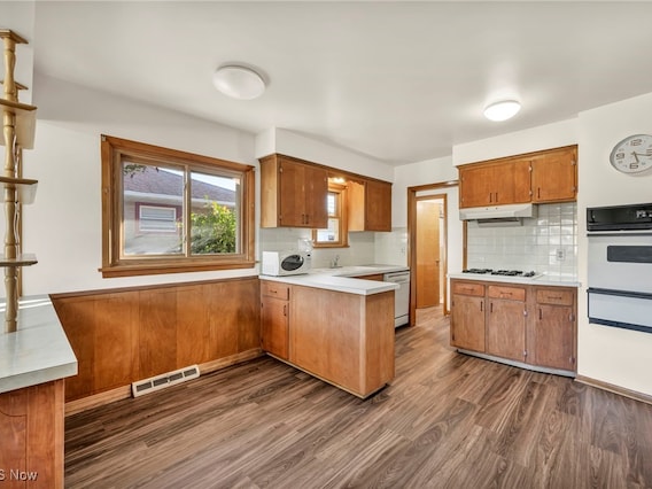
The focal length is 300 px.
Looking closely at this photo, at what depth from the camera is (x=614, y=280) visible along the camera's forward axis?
2.37 meters

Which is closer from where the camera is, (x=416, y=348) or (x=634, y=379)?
(x=634, y=379)

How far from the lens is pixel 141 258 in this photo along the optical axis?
9.16 feet

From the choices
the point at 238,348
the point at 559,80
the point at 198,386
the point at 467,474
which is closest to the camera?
the point at 467,474

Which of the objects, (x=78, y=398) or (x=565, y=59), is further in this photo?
(x=78, y=398)

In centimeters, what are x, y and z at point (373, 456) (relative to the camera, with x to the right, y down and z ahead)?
(30, 130, 183)

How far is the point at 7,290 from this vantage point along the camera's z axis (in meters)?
1.30

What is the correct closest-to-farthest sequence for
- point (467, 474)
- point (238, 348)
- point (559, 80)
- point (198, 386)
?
point (467, 474) < point (559, 80) < point (198, 386) < point (238, 348)

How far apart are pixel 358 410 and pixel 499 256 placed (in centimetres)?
258

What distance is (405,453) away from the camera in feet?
6.02

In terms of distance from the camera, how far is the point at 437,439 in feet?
6.42

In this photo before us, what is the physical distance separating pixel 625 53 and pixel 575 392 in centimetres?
260

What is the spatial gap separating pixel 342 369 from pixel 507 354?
1.82m

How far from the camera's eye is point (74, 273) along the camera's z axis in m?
2.42

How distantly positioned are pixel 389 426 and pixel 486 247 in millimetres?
2617

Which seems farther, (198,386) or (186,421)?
(198,386)

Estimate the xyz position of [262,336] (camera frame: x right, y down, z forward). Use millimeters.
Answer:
(-715, 1051, 3446)

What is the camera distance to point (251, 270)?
3.45m

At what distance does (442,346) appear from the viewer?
3.69 meters

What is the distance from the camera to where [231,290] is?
10.7ft

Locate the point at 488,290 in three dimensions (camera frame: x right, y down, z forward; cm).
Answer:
(177, 51, 317)

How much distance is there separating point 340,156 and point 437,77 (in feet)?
6.36

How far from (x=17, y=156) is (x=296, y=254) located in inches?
86.4
